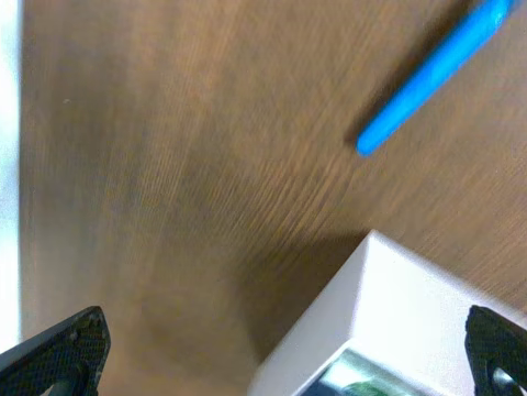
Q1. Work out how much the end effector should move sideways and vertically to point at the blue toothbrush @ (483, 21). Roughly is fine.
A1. Right: 3 inches, up: 3 inches

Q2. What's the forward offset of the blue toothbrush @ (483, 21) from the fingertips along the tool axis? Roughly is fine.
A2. 4 inches

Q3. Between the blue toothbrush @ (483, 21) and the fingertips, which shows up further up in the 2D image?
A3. The blue toothbrush @ (483, 21)

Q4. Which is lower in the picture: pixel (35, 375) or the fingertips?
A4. Pixel (35, 375)

